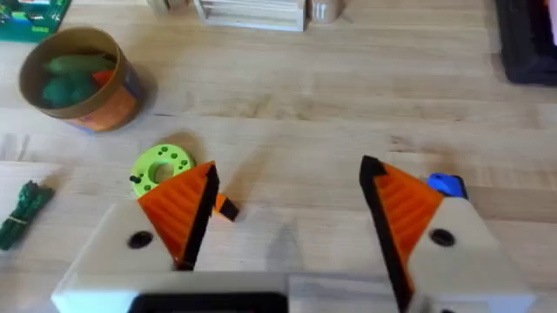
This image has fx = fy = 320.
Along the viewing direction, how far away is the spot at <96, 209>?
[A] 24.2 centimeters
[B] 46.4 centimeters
[B] 46.4 centimeters
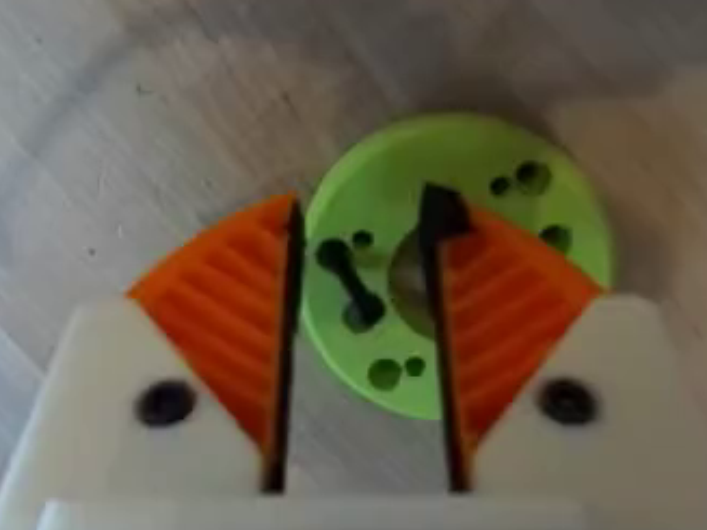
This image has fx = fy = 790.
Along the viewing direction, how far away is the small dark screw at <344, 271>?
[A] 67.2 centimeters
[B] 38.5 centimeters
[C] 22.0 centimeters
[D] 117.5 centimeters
[C] 22.0 centimeters
